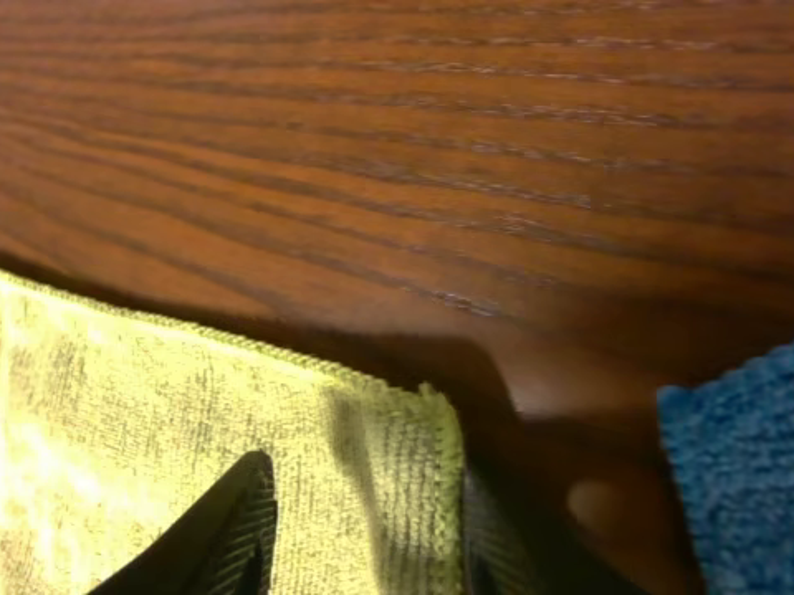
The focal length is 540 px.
the blue cloth at (779,435) left-right offset: Right: 5.5 centimeters
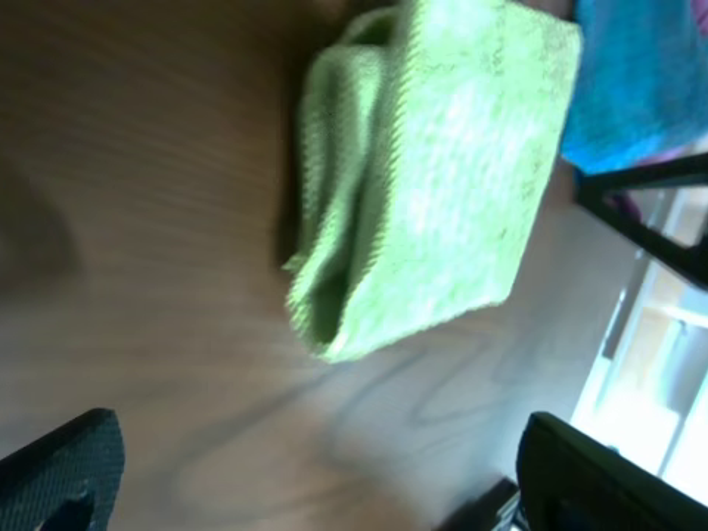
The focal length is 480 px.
the blue cloth at (661,78) left-right offset: Right: 25.4 centimeters
